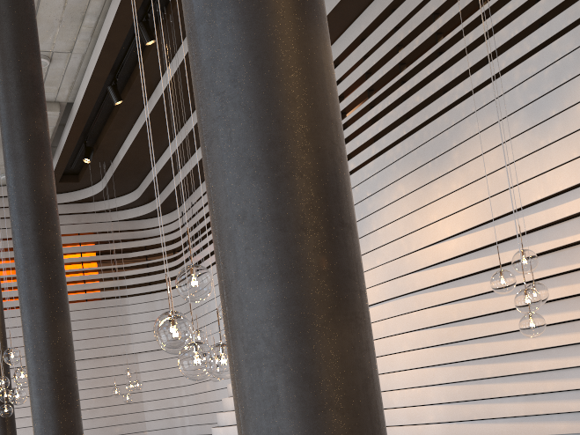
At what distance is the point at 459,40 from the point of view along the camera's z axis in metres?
7.02

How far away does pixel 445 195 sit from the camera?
6.99 m

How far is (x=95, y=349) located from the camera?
45.3 ft

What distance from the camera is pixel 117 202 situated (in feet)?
47.2

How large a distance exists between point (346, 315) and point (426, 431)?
585 cm

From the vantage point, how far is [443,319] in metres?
7.09

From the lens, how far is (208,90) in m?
2.01

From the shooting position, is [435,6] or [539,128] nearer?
[539,128]

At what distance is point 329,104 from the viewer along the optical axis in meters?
2.01

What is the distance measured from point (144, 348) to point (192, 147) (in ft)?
13.5

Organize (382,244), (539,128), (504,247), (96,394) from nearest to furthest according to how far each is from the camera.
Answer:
(539,128) < (504,247) < (382,244) < (96,394)

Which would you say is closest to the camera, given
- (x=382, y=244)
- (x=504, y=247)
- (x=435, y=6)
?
(x=504, y=247)

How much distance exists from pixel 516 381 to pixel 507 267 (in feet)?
3.28

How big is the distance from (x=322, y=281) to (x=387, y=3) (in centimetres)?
638

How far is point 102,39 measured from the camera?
9207 millimetres

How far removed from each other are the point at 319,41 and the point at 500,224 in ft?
15.2

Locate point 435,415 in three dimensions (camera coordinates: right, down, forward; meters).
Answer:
(1.38, 1.86, 7.20)

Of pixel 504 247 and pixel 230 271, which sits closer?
pixel 230 271

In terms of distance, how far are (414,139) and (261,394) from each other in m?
5.79

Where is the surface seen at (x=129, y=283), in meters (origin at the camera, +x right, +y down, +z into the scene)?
(-2.95, 1.19, 14.19)

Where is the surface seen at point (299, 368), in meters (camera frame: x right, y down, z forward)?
(0.02, 0.35, 1.78)

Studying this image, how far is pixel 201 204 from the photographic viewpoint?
43.0 ft

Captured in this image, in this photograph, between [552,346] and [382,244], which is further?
[382,244]
